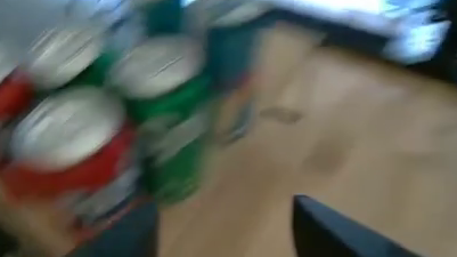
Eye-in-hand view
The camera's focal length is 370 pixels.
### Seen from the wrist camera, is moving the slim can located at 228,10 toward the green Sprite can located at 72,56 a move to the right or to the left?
Left.

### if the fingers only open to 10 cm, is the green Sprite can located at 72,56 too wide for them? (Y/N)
N.

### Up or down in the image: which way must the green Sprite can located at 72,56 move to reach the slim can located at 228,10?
Up.

